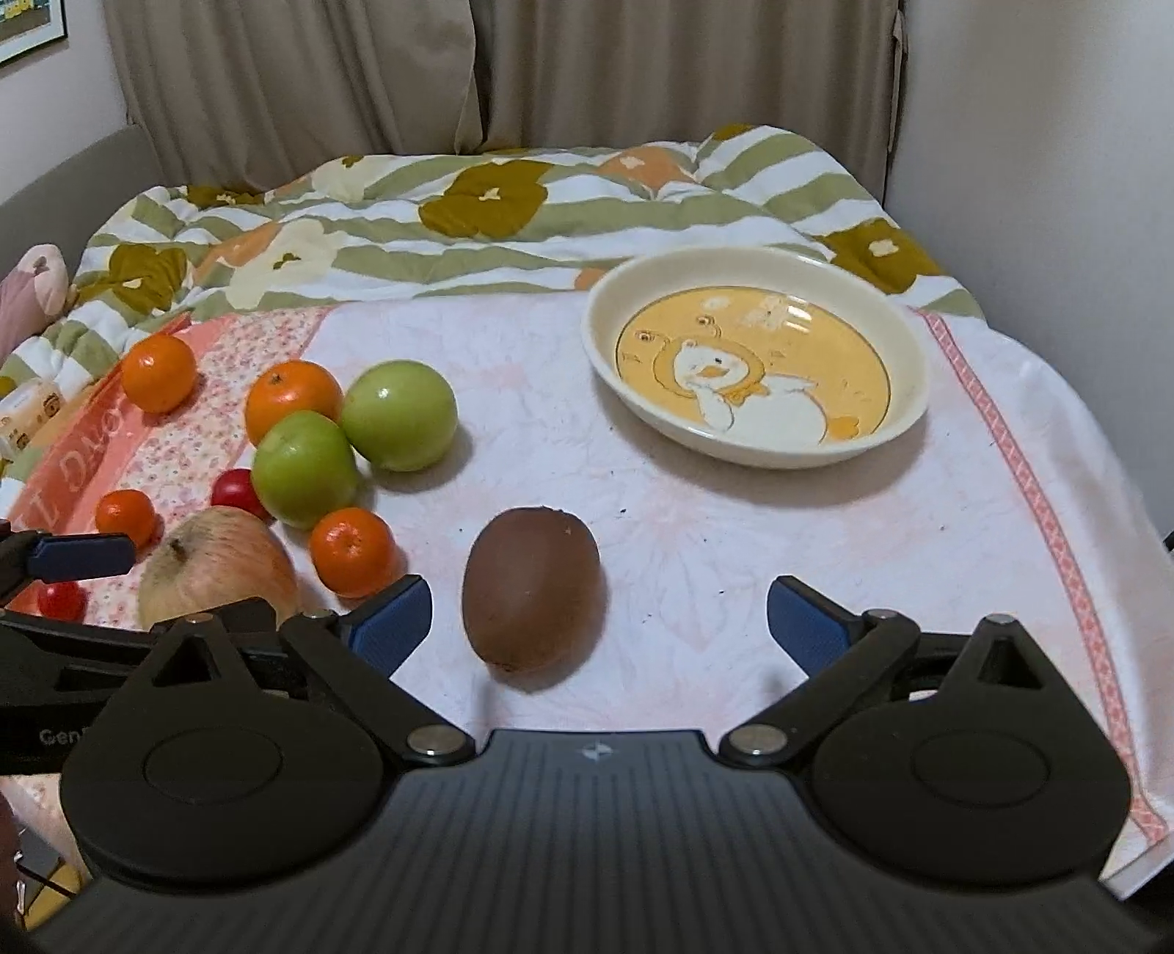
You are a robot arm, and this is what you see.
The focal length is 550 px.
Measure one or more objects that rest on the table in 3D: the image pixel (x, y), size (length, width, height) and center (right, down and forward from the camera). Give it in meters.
brown kiwi fruit: [532, 590]; [0.057, 0.048, 0.034]; [-0.020, 0.046, 0.200] m

